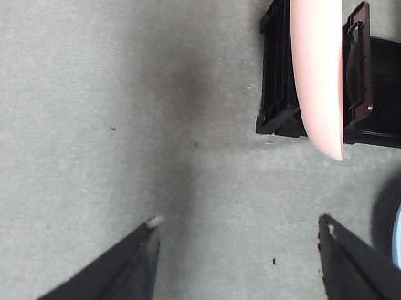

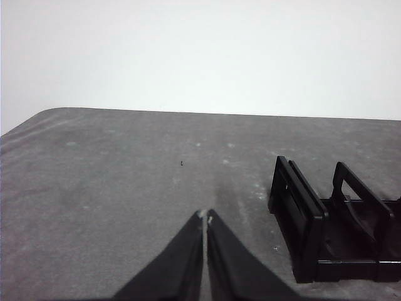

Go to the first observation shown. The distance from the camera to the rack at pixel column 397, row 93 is 41.5 centimetres.
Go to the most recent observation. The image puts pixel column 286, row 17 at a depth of 65.7 centimetres.
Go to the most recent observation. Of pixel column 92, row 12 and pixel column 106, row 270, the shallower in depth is pixel column 106, row 270.
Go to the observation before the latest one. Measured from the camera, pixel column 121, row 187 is 35.5 centimetres away.
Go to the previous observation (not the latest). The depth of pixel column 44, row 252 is 33.5 centimetres.
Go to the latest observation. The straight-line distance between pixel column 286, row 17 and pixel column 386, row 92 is 33.1 centimetres.
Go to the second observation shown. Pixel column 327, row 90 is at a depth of 73.1 centimetres.
